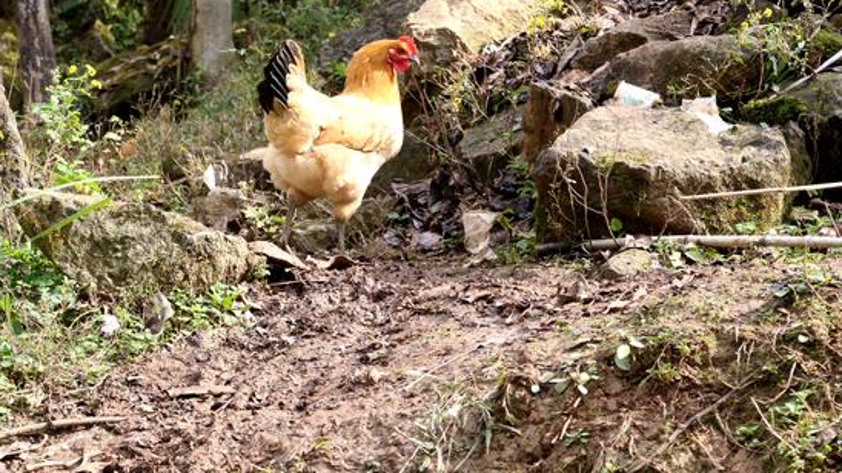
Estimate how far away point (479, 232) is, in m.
6.55
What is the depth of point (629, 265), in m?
5.35
